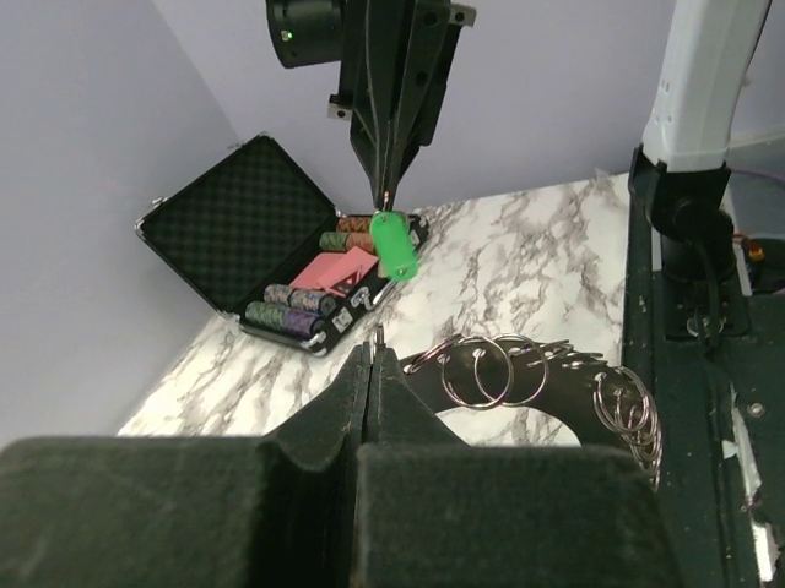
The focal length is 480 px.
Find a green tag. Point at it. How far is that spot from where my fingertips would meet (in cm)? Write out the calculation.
Where the fingertips would meet: at (375, 360), depth ≈ 14.9 cm
Green tag: at (396, 251), depth ≈ 29.7 cm
Forward = object depth - fingertip depth = 29.7 - 14.9 = 14.8 cm
Right of the fingertips ≈ 0.7 cm
Down from the fingertips ≈ -4.8 cm
Distance = sqrt(forward^2 + right^2 + down^2) = sqrt(14.8^2 + 0.7^2 + (-4.8)^2) = 15.6 cm
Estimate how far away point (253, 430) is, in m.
0.62
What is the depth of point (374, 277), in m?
0.72
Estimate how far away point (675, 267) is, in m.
0.50
